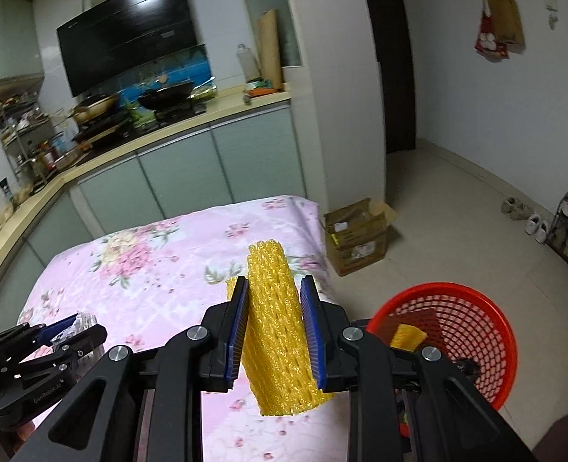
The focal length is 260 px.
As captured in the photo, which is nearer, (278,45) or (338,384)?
(338,384)

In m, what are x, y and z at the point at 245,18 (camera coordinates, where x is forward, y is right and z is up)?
(1.226, -0.228, 1.330)

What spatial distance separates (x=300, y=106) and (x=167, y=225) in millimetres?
795

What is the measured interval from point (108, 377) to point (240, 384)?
0.228 metres

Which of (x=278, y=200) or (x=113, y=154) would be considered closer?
(x=278, y=200)

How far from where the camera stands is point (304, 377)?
0.284ft

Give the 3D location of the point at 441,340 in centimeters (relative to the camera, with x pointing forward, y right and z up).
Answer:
(33.5, 25.2, -17.6)

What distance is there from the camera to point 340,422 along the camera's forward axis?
0.618 feet

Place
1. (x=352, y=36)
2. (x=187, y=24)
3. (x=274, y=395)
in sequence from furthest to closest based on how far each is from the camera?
(x=187, y=24) > (x=352, y=36) > (x=274, y=395)

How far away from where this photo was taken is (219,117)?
106.0 centimetres

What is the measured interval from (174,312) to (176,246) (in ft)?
0.490

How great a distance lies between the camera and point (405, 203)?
1.547 m

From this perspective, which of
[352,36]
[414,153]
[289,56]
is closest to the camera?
[352,36]

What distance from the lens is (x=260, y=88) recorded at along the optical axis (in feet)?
3.871

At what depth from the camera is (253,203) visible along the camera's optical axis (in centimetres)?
52.3

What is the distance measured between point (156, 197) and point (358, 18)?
3.970ft

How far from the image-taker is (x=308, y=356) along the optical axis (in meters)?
0.092

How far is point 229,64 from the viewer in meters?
1.378

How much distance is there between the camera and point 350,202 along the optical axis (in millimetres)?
1196

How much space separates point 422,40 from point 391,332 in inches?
89.99

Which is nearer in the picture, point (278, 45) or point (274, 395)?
point (274, 395)

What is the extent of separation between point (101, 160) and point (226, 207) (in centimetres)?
90.5

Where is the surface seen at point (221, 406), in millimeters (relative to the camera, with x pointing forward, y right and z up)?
(221, -63, -183)
